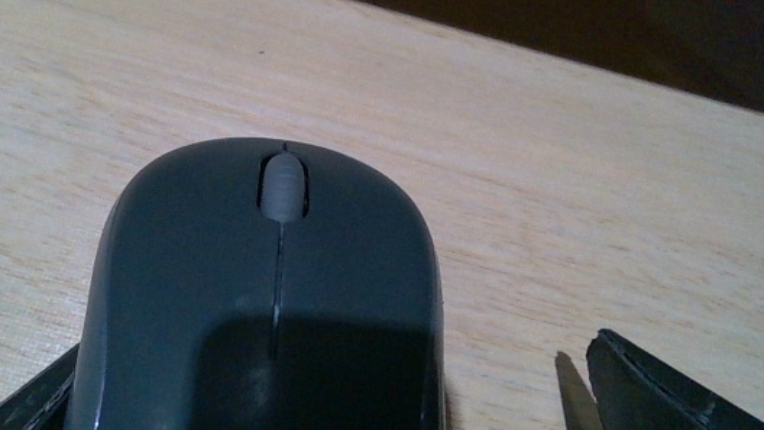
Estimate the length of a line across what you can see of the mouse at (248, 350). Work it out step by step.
True span ≈ 5.0 cm
Edge pixels: (80, 350), (443, 350)
Apparent span = 443 - 80 = 363 px
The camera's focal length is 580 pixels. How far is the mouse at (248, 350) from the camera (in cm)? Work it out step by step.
Depth = focal length * true span / apparent span = 580 * 5.0 / 363 = 8.0 cm
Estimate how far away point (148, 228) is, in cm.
8.5
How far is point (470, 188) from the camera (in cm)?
13.0
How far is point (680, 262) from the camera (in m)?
0.128
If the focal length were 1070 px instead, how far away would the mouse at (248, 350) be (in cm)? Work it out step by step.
Depth = focal length * true span / apparent span = 1070 * 5.0 / 363 = 14.7 cm
